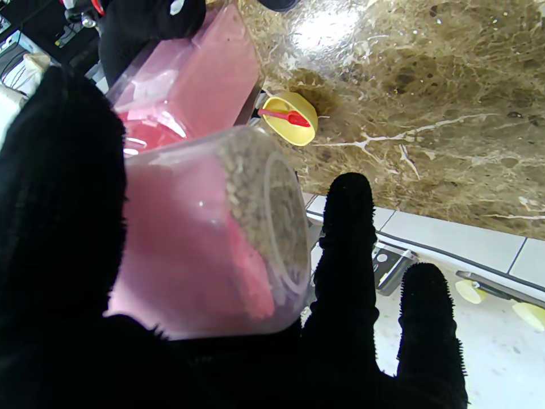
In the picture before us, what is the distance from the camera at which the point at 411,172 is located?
48.4 centimetres

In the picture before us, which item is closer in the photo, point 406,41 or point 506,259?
point 406,41

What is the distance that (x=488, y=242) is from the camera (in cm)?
58.2

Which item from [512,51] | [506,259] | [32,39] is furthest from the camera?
[32,39]

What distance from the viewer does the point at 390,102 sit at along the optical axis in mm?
397

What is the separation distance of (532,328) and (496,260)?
12.1 cm

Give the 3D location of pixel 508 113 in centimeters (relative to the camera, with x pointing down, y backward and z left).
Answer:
(-9.0, -32.5, -23.1)

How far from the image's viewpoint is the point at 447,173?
1.451 ft

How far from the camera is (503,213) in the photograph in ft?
1.46

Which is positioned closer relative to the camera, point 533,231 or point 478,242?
point 533,231

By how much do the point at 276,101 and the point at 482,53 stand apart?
25.7 cm

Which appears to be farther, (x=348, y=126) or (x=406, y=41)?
(x=348, y=126)

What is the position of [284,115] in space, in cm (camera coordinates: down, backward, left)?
(-13.9, -49.3, -1.7)

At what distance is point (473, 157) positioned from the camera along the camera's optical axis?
1.294 ft

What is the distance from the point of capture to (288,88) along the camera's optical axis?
1.580ft

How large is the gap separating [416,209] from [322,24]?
34.4 centimetres

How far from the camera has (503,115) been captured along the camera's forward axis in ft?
1.08

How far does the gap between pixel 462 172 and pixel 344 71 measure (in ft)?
0.67

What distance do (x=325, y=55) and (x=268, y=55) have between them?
0.301 feet

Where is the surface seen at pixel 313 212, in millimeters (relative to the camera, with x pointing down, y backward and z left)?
(21, -831, -106)

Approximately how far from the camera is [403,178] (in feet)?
1.66

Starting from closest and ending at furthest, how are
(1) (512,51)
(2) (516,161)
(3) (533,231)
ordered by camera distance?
(1) (512,51), (2) (516,161), (3) (533,231)

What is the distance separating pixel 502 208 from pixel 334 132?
9.83 inches
